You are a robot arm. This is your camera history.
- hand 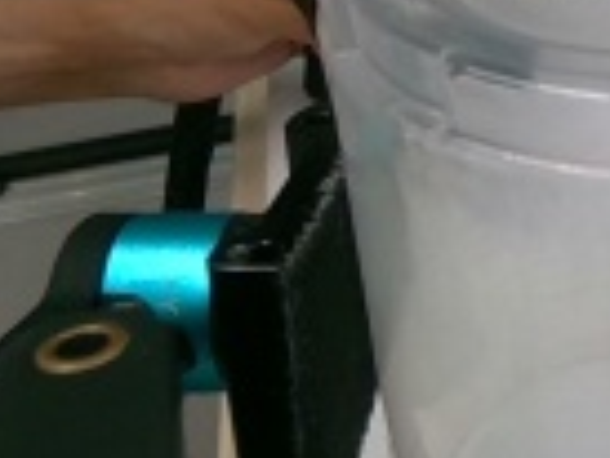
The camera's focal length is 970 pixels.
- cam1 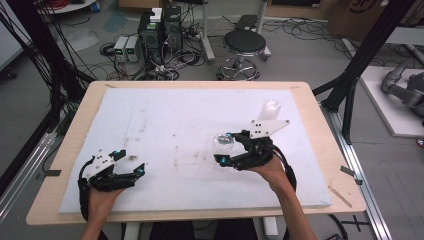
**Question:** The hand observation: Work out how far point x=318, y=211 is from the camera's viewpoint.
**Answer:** 84 millimetres

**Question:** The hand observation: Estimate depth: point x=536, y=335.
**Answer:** 71 millimetres

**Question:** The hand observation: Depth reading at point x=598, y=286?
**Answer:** 66 millimetres

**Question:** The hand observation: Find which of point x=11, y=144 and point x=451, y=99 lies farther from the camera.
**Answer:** point x=11, y=144

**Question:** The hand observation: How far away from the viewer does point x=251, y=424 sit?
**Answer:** 82 millimetres

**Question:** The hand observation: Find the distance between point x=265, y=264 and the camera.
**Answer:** 78 millimetres

